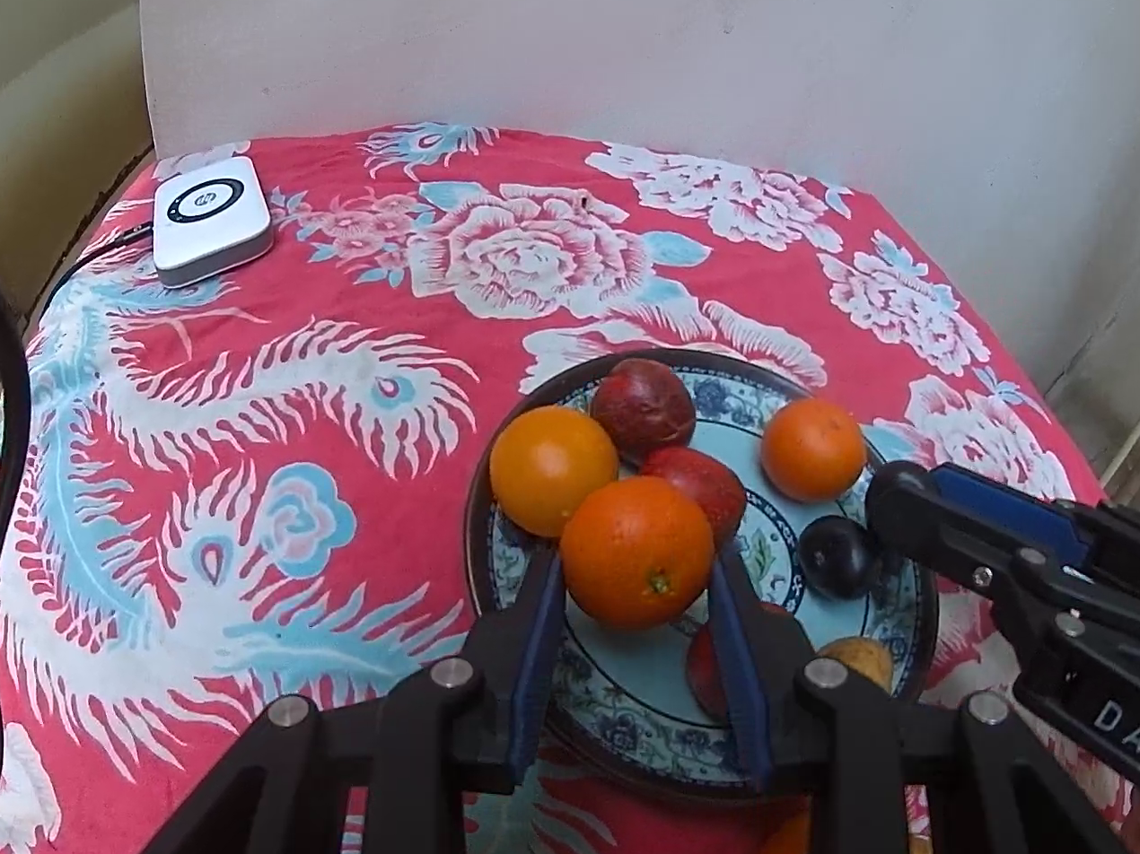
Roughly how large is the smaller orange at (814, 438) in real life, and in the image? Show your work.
True size ≈ 3.3 cm
Opposite edges: (814, 397), (814, 501)
Size in pixels = 501 - 397 = 104 px
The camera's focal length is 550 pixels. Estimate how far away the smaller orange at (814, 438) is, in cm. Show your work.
Depth = focal length · true size / size in pixels = 550 · 3.3 / 104 = 17.5 cm
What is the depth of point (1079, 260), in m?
0.576
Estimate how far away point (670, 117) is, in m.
0.330
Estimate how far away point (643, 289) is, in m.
0.241
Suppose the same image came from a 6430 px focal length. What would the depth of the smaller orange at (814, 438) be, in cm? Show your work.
Depth = focal length · true size / size in pixels = 6430 · 3.3 / 104 = 204.0 cm
